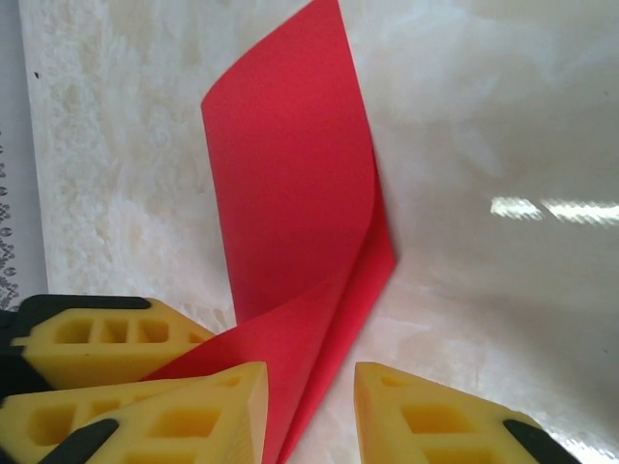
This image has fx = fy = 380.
1. Which one is farther, camera-wise: pixel [592, 395] or pixel [329, 64]?
Pixel [329, 64].
2. Which one is farther, camera-wise: pixel [173, 273] or pixel [409, 301]?
Pixel [173, 273].
3. Which one is farther, camera-wise: pixel [115, 378] or pixel [177, 268]?
Pixel [177, 268].
4. How far off is pixel [413, 54] from whoever took this picture in centimetres? No need to be exact.
11cm.
